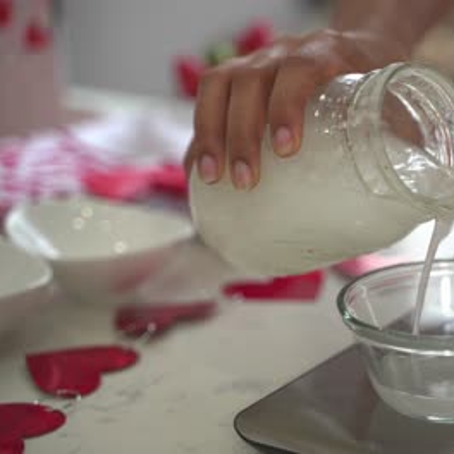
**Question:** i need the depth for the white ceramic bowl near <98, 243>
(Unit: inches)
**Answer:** I'd say 40.9 in.

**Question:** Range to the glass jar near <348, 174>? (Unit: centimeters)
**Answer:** It's roughly 80.0 cm from the lens.

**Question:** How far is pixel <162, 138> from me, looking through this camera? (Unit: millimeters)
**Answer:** 1319 mm from the camera.

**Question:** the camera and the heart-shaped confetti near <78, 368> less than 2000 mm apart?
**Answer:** Yes

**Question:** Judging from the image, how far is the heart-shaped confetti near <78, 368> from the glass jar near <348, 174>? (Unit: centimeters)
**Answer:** Roughly 20.2 cm in a straight line.

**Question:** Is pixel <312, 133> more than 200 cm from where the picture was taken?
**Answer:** No

